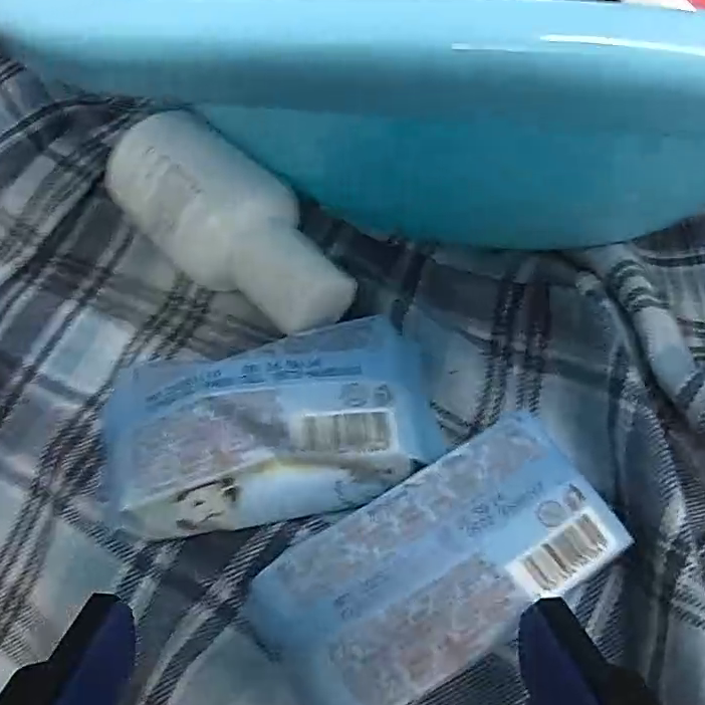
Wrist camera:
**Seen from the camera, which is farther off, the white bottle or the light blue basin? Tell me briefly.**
Looks like the white bottle.

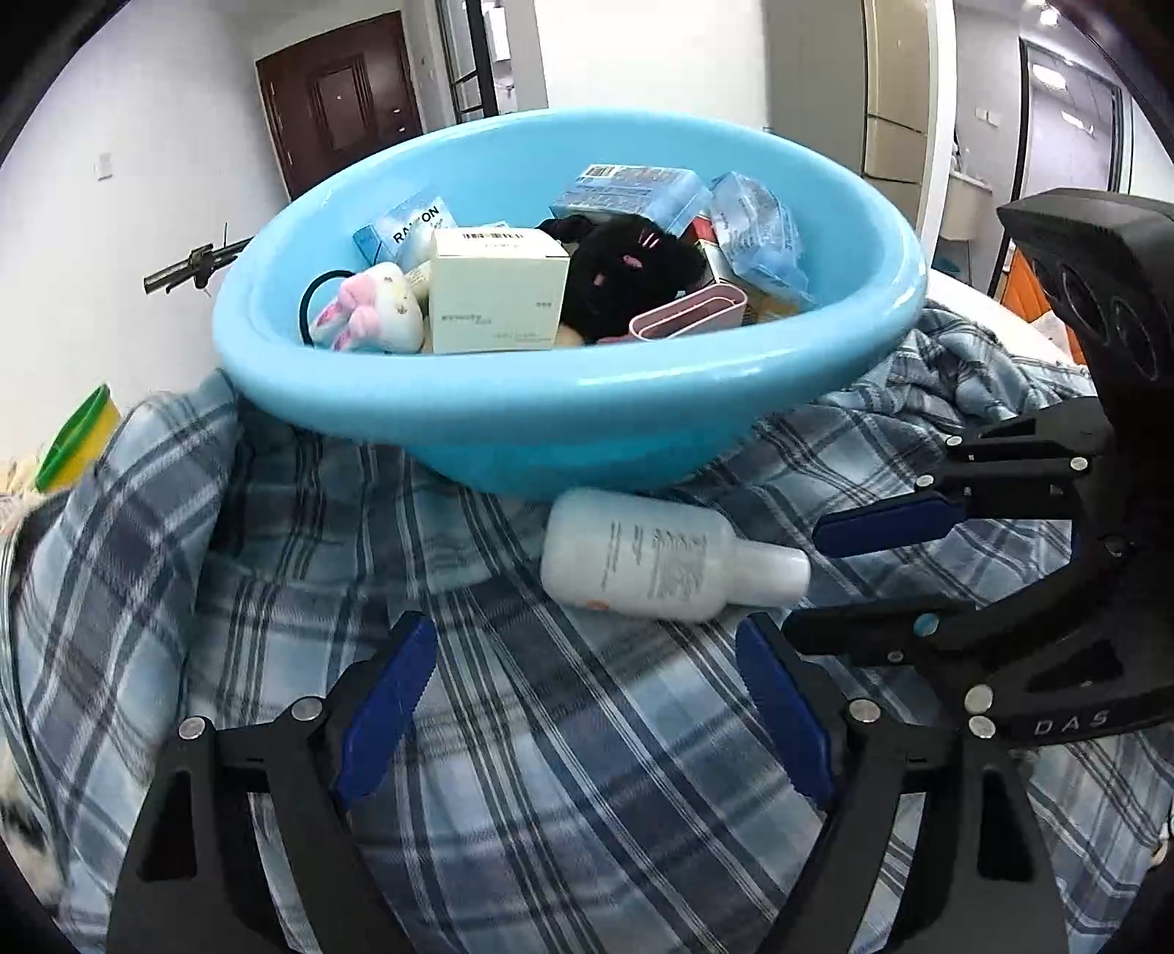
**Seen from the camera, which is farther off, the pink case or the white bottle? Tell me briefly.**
Looks like the pink case.

